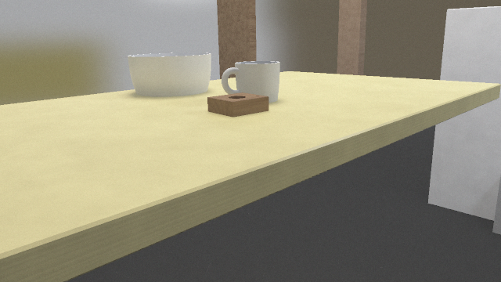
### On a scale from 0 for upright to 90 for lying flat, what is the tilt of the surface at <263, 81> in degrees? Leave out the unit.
3

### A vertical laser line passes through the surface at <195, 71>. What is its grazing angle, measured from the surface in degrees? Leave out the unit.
5

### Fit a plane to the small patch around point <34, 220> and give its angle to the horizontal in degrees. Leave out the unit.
0

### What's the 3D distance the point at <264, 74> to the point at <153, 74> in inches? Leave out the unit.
8.3

